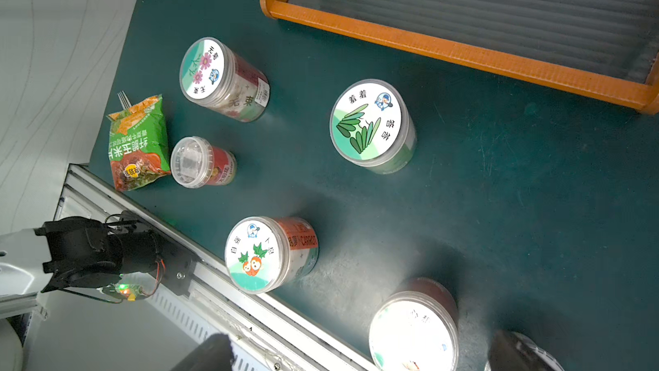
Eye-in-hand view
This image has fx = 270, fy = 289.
1. How wide should I open the fingers to get around the leaf-print jar at (221,82)?
7.9 cm.
2. Need depth of the leaf-print jar at (221,82) from the camera.
35.6 cm.
3. What's the span of the small seed container at (272,245) along its longest direction?
11.5 cm.
4. The small seed container at (272,245) — depth?
31.3 cm.
